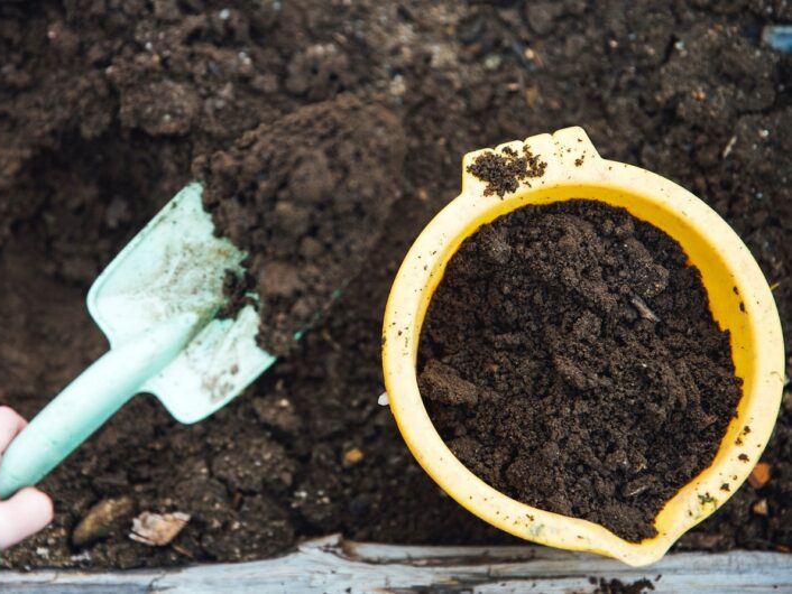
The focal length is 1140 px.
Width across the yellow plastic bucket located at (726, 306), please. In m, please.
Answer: 0.151 metres
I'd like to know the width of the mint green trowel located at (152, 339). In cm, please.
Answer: 7.7 centimetres
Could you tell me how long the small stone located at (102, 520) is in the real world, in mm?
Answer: 32 millimetres
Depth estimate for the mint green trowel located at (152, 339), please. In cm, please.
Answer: 48.7 centimetres
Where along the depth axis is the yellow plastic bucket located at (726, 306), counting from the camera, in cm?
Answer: 43.8 centimetres
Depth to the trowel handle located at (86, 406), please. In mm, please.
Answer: 460 millimetres
